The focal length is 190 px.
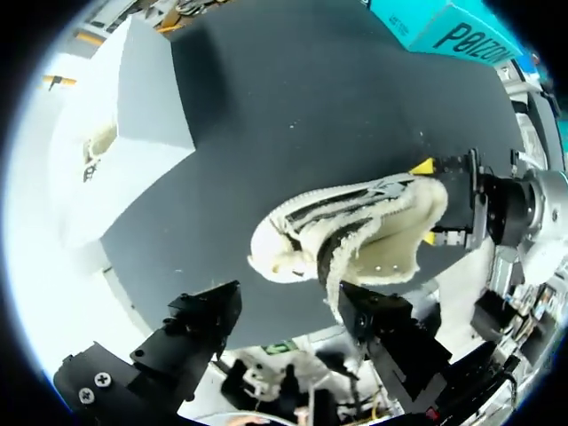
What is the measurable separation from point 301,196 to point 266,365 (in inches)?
68.20

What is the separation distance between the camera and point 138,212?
0.854 feet

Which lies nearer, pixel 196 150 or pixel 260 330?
pixel 196 150

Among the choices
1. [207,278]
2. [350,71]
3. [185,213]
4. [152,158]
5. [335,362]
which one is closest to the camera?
[152,158]

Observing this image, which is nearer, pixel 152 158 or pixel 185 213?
pixel 152 158

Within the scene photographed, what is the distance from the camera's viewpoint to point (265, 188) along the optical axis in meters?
0.24

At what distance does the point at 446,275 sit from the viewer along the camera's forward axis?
3.430ft

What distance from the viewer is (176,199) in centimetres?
25.1

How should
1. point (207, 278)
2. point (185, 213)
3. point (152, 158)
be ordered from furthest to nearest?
point (207, 278) → point (185, 213) → point (152, 158)

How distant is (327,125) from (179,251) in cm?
29.7

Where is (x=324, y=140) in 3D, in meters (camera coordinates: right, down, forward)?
(0.041, -0.102, 0.224)

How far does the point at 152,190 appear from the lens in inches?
9.84

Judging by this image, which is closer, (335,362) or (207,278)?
(207,278)

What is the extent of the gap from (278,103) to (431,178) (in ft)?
0.73

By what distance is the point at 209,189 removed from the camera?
0.24 meters

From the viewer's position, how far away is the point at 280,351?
1254mm

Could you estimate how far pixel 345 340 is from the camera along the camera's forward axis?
32.29 inches

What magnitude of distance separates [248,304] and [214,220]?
0.15m

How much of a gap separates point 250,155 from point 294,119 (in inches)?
2.94

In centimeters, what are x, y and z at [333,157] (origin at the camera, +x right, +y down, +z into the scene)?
(5.2, -8.0, 22.8)

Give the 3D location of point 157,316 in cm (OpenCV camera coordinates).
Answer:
(-32.3, 23.1, 31.6)

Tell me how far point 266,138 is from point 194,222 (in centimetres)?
16.2

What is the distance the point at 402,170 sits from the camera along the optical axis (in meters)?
0.23
